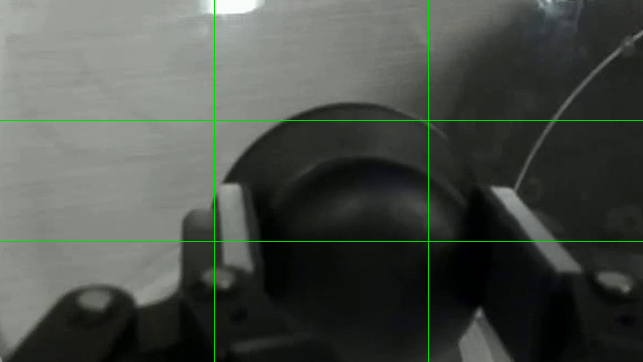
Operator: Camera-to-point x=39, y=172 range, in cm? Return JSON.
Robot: {"answer_cm": 42.0}
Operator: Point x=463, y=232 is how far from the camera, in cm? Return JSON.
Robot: {"answer_cm": 15.9}
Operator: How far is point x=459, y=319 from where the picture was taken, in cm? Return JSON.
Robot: {"answer_cm": 16.1}
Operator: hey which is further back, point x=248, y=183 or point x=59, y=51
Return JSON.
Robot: {"answer": "point x=59, y=51"}
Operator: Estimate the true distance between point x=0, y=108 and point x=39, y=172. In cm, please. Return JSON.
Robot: {"answer_cm": 4.1}
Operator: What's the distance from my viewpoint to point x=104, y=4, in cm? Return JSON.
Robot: {"answer_cm": 39.6}
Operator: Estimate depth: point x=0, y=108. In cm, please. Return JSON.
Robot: {"answer_cm": 40.1}
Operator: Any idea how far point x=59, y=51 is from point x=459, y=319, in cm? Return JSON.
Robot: {"answer_cm": 30.2}
